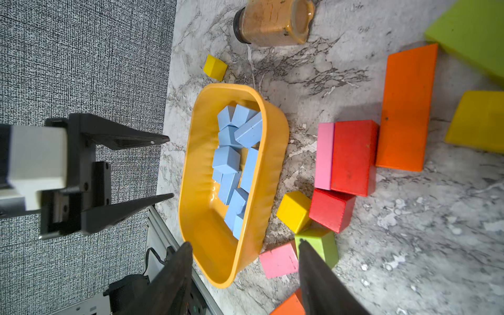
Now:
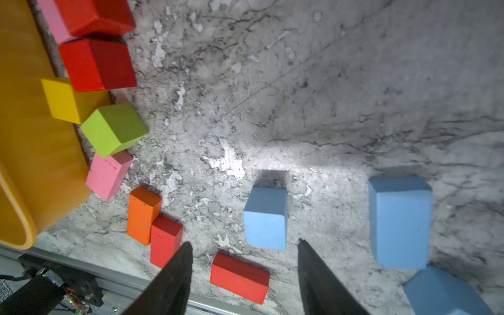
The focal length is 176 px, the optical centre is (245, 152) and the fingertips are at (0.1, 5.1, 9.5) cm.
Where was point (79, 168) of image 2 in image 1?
[260, 242]
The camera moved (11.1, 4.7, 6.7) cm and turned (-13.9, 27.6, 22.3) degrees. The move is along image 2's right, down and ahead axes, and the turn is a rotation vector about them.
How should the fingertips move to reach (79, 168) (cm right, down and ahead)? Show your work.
Match in image 1: (260, 242)
Lens distortion: small
Without the rotation = (260, 242) rotated by (13.9, -27.6, -22.3) degrees = (200, 200)
Shift in x = 200 − 79 = 121 px
Pixels from centre = 200 − 245 = -45 px
Depth = (focal length × move right − pixels from centre × move ahead) / shift = (176 × 11.1 − (-45) × 6.7) / 121 = (1953.6 − (-301.5)) / 121 = 2255.1 / 121 = 18.6 cm
Right of the camera = (x − centre x) × depth / focal length = (79 − 245) × 18.6 / 176 = -17.5 cm
Down from the camera = (y − centre y) × depth / focal length = (168 − 152) × 18.6 / 176 = 1.7 cm
Offset = (right, down, depth) − fingertips = (-17.5, 1.7, 18.6) − (0.1, 5.1, 9.5) = (-17.6, -3.4, 9.1) cm
Between the fingers? no
